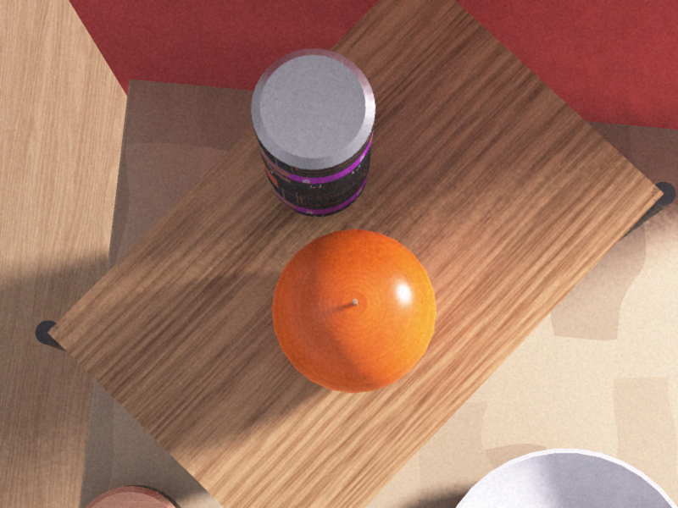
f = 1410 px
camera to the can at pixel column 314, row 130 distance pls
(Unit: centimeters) around 59.8 cm
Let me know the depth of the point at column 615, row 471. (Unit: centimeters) around 101.7 cm
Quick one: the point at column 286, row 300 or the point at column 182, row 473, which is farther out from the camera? the point at column 182, row 473
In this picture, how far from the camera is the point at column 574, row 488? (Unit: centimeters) around 103.6 cm
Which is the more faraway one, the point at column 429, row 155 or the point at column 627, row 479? the point at column 627, row 479
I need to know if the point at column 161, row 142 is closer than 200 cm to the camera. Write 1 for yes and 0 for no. 1
